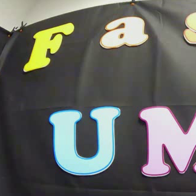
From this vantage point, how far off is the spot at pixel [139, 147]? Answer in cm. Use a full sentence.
Looking through the camera, the spot at pixel [139, 147] is about 76.0 centimetres away.
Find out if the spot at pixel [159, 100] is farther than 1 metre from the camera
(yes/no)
No.
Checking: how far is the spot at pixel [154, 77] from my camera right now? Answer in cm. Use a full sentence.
The camera is separated from the spot at pixel [154, 77] by 84.6 centimetres.
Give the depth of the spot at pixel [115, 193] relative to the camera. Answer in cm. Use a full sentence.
The camera is separated from the spot at pixel [115, 193] by 73.2 centimetres.
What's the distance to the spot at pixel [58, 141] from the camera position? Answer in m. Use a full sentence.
The spot at pixel [58, 141] has a depth from the camera of 0.896 metres.
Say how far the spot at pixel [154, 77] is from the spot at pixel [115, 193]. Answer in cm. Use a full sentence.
The direct distance between the spot at pixel [154, 77] and the spot at pixel [115, 193] works out to 59.1 centimetres.
